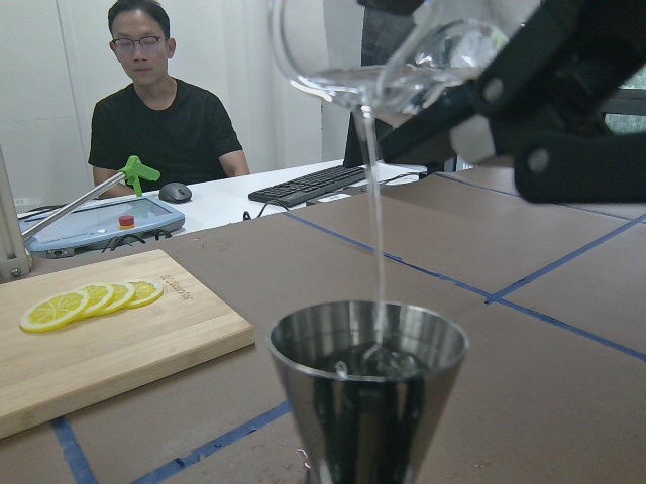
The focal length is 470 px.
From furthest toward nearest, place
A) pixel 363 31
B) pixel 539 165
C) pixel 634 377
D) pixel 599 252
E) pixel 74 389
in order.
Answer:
pixel 599 252
pixel 634 377
pixel 74 389
pixel 363 31
pixel 539 165

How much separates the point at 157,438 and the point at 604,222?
713 millimetres

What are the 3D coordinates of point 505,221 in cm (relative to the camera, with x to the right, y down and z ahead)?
(28.7, -3.7, 74.3)

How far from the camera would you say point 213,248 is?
0.636 meters

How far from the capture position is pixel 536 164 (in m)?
0.092

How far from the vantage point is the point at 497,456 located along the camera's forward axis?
0.296 meters

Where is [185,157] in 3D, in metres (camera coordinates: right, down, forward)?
(-0.488, -0.307, 1.658)

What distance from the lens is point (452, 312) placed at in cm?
47.0

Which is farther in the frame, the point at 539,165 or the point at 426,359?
the point at 426,359

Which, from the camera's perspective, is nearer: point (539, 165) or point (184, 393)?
point (539, 165)

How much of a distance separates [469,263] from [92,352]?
427 mm

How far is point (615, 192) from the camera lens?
82mm

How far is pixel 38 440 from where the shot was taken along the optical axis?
30.8 cm

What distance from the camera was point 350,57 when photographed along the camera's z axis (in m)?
0.115

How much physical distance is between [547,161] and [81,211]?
1122 mm

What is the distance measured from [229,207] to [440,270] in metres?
0.736

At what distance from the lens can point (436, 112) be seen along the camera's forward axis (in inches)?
4.52

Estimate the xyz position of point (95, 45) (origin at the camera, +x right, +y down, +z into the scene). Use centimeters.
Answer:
(-108.4, -94.5, 222.2)

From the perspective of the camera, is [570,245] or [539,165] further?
[570,245]

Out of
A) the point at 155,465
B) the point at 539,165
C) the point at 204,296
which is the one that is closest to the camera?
the point at 539,165

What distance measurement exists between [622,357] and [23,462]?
0.453 metres

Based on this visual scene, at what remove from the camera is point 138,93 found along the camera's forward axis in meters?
1.594

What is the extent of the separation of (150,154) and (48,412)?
1431mm
